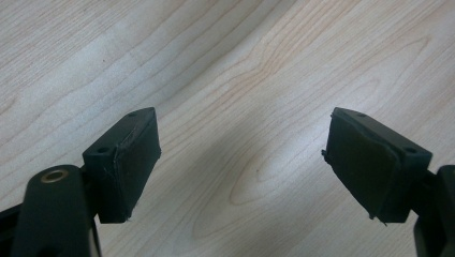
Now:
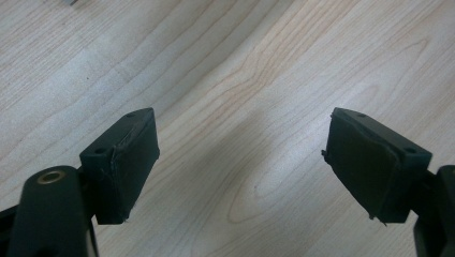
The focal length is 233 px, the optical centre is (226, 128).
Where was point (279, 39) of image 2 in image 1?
[285, 31]
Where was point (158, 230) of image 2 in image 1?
[162, 207]
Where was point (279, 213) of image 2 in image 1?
[280, 197]
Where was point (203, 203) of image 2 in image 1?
[206, 184]
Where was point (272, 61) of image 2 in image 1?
[277, 52]
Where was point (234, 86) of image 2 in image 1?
[240, 73]
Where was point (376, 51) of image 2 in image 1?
[377, 47]
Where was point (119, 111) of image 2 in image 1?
[131, 93]
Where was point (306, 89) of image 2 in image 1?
[309, 79]
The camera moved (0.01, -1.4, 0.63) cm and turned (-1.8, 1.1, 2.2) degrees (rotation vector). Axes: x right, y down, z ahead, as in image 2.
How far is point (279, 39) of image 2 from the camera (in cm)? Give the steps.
Same point in image 1: (285, 31)
Lens distortion: small
With the camera's turn undone = (285, 31) rotated by (1.8, -1.1, -2.2) degrees = (277, 21)
Parallax in y = 21 − 39 = -18 px
Pixels from centre = 21 − 128 = -107 px
Depth = (focal length × move down − pixels from centre × move ahead) / parallax = (233 × (-1.4) − (-107) × 0.63) / (-18) = (-326.2 − (-67.41)) / (-18) = -258.79 / (-18) = 14.4 cm
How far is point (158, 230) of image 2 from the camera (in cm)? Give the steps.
Same point in image 1: (162, 207)
Lens distortion: small
With the camera's turn undone = (162, 207) rotated by (1.8, -1.1, -2.2) degrees = (161, 202)
Parallax in y = 202 − 230 = -28 px
Pixels from centre = 202 − 128 = 74 px
Depth = (focal length × move down − pixels from centre × move ahead) / parallax = (233 × (-1.4) − 74 × 0.63) / (-28) = (-326.2 − 46.62) / (-28) = -372.82 / (-28) = 13.3 cm
